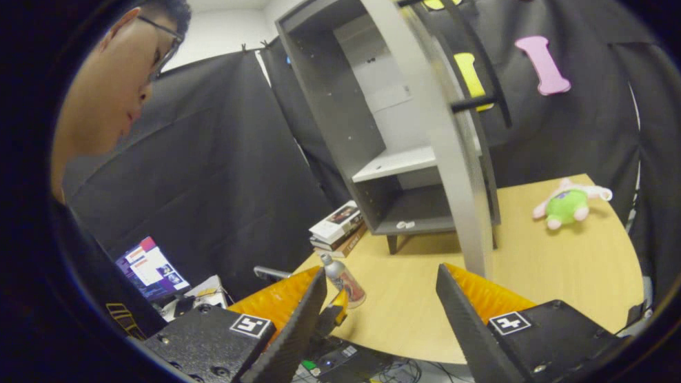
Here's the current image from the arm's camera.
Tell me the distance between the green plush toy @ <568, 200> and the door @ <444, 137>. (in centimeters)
55.5 cm.
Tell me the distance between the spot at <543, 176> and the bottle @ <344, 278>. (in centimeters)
85.5 cm.
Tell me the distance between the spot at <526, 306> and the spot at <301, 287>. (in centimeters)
12.7 cm.
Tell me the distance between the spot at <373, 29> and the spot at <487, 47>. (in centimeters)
46.4 cm.
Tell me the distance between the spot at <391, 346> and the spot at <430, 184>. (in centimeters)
57.5 cm.
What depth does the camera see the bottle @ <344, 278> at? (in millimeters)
512 mm.
